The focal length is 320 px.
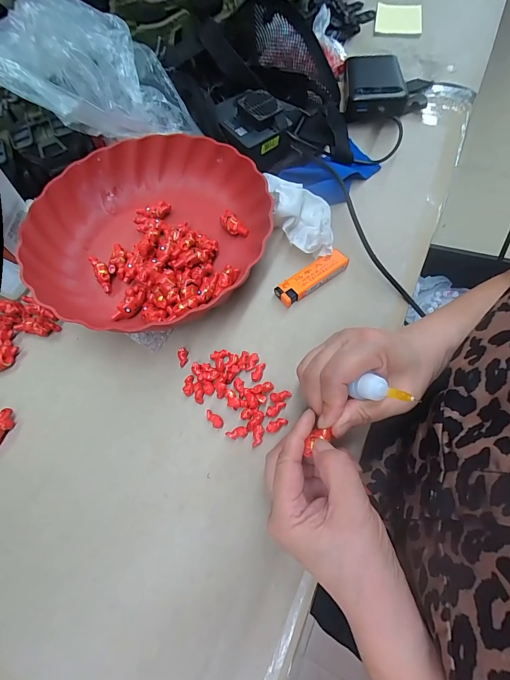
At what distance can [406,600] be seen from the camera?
18.4 cm

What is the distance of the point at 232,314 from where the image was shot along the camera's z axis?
0.318 meters

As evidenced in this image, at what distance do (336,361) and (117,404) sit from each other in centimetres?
20.2

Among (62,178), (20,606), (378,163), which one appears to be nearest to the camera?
(20,606)

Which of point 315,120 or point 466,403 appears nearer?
point 466,403

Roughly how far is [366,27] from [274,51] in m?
0.236

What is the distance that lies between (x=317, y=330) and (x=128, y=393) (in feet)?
0.614

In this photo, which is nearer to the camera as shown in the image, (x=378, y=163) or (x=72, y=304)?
(x=72, y=304)

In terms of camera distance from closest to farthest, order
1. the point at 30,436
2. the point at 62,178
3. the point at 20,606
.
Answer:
the point at 20,606 < the point at 30,436 < the point at 62,178

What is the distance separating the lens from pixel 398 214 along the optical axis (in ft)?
1.221

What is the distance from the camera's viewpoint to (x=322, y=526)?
0.190m

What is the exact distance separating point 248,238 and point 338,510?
0.887 ft

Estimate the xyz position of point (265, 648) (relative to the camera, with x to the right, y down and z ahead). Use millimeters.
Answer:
(7, 207, 216)

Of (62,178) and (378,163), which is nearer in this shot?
(62,178)

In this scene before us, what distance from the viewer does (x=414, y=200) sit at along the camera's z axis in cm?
37.7

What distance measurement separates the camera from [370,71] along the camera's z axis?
1.661 ft

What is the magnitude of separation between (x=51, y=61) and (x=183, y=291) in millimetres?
272

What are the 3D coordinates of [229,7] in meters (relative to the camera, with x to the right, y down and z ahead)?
(-0.037, -0.490, 0.474)

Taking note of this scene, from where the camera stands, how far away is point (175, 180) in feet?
1.281

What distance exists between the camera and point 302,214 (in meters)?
0.358

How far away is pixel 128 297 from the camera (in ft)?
1.022

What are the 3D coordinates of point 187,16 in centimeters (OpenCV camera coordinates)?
(-9.8, -47.3, 47.0)

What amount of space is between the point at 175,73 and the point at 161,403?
38.8 cm
